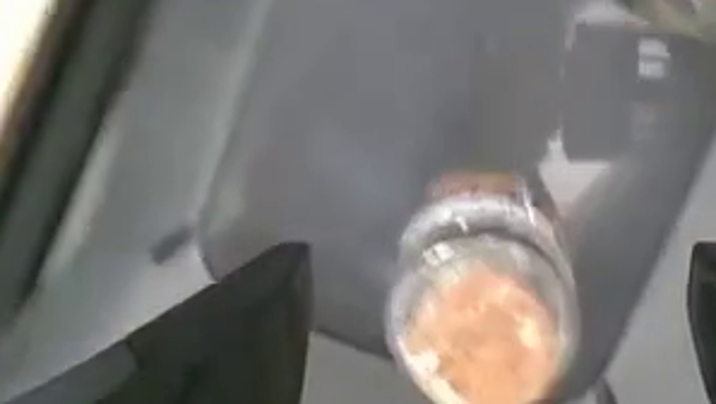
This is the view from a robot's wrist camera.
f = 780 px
I want to know how far the point at x=702, y=248 is from the point at x=688, y=174. [cm] 10.5 cm.
I want to know how far the point at x=121, y=388 is from the point at x=246, y=299. [cm] 2.1 cm.
I want to know how far the point at x=633, y=111 is from the point at x=421, y=37. [cm] 5.8 cm.
whether the point at x=246, y=299 is farther from the viewer than the point at x=344, y=174
Write 1 for yes and 0 for no. 0
is the point at x=633, y=111 nearer to camera compared to the point at x=702, y=248
Write 1 for yes and 0 for no. 0
Please tell me whether the point at x=421, y=37 or the point at x=121, y=388 is farther from the camera. The point at x=421, y=37.
Are the camera and the point at x=688, y=174 more than 11 cm apart? Write 1 for yes and 0 for no. 1
